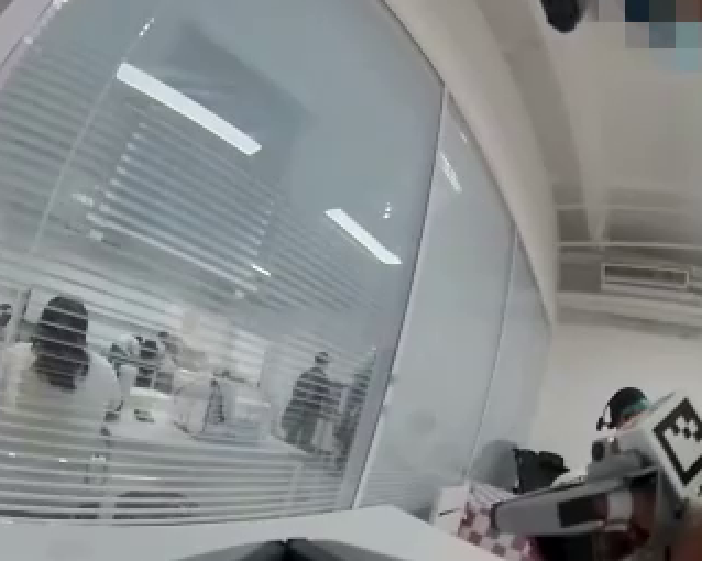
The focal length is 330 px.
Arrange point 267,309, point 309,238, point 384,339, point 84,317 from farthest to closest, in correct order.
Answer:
point 384,339 → point 309,238 → point 267,309 → point 84,317

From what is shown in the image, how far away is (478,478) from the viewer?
1.835 meters

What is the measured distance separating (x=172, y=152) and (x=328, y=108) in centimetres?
43.3

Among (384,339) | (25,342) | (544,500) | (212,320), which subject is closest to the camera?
(544,500)

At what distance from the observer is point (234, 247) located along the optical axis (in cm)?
60.8

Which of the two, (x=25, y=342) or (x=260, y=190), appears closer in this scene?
(x=25, y=342)

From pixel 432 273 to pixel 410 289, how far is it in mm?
156

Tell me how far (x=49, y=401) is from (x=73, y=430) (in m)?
0.059

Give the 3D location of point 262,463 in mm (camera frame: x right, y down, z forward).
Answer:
(-180, 388, 617)

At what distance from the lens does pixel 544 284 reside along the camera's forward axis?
2.850m

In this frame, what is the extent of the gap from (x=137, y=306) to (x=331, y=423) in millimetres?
554

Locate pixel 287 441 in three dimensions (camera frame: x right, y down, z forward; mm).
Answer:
(-136, 358, 675)

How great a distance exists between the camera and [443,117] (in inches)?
51.79

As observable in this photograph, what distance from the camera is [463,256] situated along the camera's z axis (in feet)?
4.626

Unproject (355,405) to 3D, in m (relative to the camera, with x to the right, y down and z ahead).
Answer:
(0.021, 0.338, 0.869)

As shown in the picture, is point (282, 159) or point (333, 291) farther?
point (333, 291)

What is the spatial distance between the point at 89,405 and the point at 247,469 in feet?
1.167

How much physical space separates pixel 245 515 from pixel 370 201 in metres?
0.845

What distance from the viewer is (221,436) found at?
0.546 meters

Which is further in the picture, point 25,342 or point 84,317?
point 84,317

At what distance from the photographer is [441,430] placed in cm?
130.3

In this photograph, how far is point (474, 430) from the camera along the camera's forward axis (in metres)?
1.641

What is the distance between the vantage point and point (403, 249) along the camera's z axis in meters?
1.051
